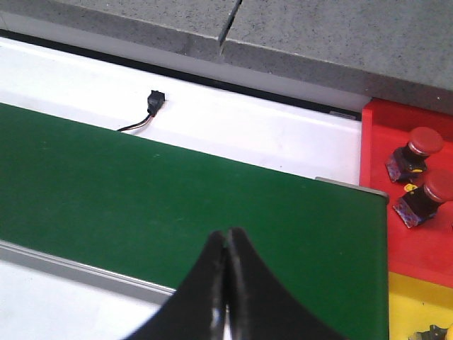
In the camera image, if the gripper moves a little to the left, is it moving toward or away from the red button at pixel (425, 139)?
Away from.
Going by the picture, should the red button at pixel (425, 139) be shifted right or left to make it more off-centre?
Right.
